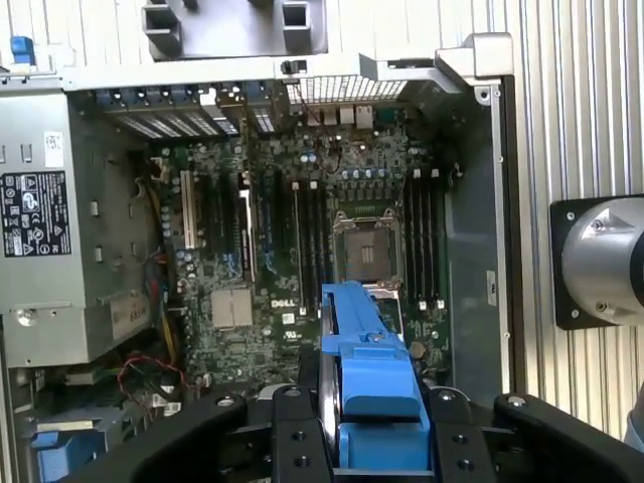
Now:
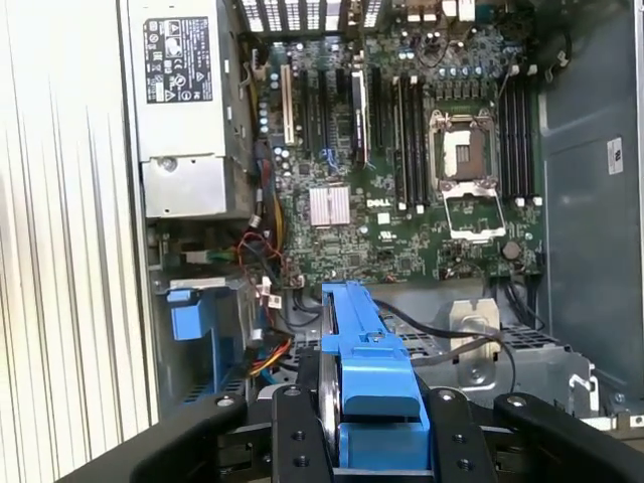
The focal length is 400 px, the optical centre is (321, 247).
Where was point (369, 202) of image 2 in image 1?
[274, 303]
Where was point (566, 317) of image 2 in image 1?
hidden
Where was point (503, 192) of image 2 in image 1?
[408, 293]
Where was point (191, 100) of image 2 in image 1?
[50, 253]
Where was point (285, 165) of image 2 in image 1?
[189, 267]
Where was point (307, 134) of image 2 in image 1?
[209, 237]
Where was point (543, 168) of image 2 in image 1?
[449, 268]
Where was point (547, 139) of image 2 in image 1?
[451, 241]
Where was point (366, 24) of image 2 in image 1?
[263, 129]
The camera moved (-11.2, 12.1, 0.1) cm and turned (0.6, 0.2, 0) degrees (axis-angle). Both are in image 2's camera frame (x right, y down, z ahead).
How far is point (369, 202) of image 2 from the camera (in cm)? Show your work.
Same point in image 1: (274, 303)
Lens distortion: small
Corrected for the turn = (274, 303) rotated by (-0.6, -0.2, 0) degrees = (273, 307)
Disparity in y = 307 - 202 = 105 px
Pixels from centre = 307 - 247 = 60 px
Depth = (focal length × move down - pixels from centre × move ahead) / disparity = (400 × 12.1 - 60 × 0.1) / 105 = (4840 - 6) / 105 = 4834 / 105 = 46.0 cm
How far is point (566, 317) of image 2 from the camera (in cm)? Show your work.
Same point in image 1: hidden, so can't triangulate
Depth ≈ 43.6 cm
